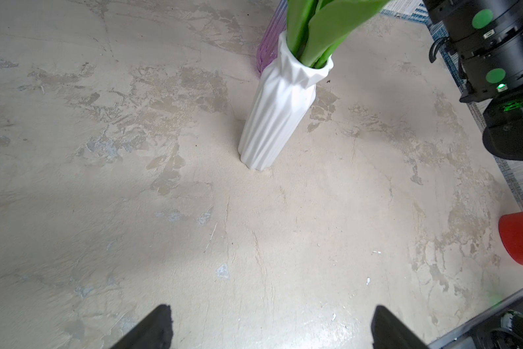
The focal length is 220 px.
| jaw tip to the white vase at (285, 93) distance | 17.7 cm |
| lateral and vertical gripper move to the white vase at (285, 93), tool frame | 1.1 cm to the right and 7.1 cm up |
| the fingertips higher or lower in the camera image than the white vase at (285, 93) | lower |
